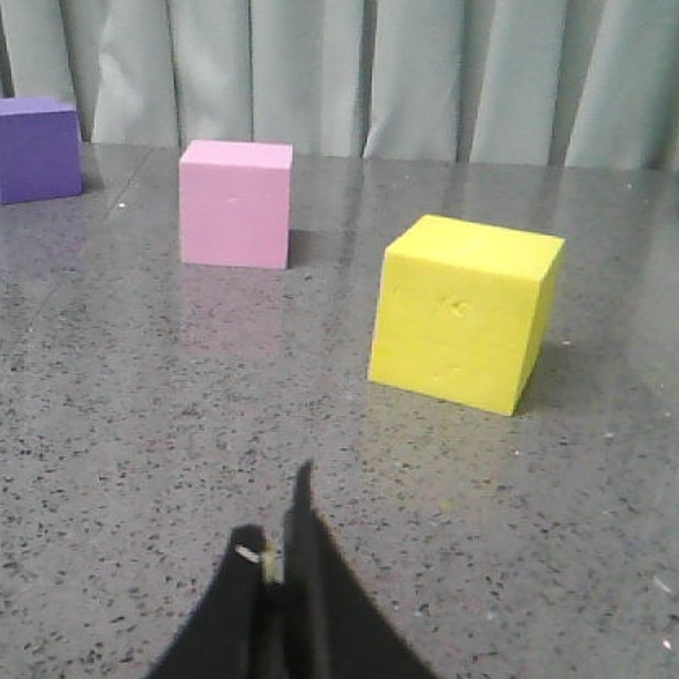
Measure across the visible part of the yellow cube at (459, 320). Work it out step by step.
True span ≈ 7.8 cm
Opposite edges: (444, 398), (479, 224)
Span in pixels = √((479 - 444)² + (398 - 224)²) = 177 px
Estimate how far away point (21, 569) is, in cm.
23.2
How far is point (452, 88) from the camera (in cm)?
72.1
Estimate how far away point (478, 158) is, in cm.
75.1
